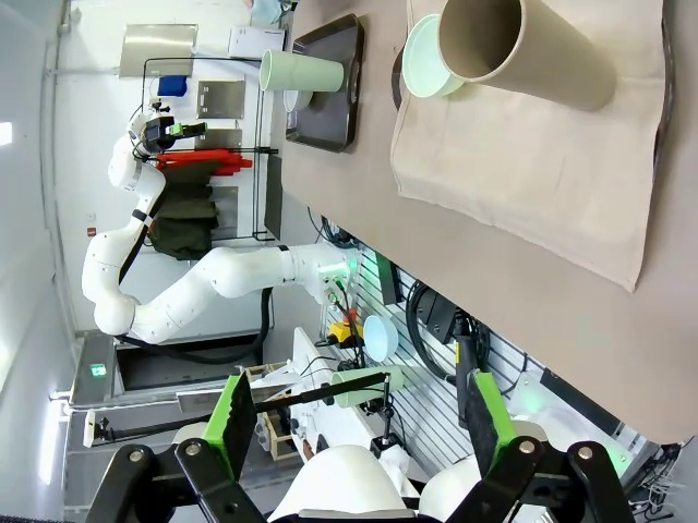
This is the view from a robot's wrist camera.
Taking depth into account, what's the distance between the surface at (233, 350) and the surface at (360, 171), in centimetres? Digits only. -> 508.4
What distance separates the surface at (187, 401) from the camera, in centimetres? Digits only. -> 115.8
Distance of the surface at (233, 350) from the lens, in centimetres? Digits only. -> 533.7
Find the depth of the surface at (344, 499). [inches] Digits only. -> 15.1
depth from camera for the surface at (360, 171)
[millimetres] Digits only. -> 733
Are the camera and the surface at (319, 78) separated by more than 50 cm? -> Yes.
